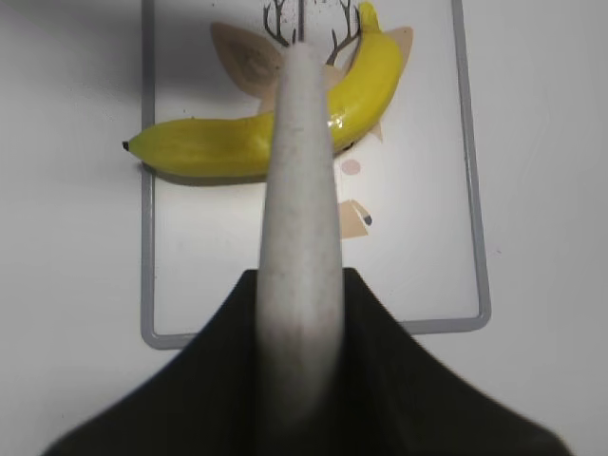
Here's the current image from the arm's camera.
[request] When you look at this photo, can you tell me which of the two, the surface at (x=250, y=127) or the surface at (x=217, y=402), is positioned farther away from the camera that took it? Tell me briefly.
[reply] Probably the surface at (x=250, y=127).
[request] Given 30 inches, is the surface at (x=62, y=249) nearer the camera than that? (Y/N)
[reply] Y
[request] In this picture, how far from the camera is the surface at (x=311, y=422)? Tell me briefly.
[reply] 3.2 inches, roughly.
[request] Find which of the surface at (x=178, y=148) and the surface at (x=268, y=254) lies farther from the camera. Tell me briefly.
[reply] The surface at (x=178, y=148) is further.
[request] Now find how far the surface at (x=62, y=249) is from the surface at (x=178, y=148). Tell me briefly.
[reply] Roughly 4.0 inches.
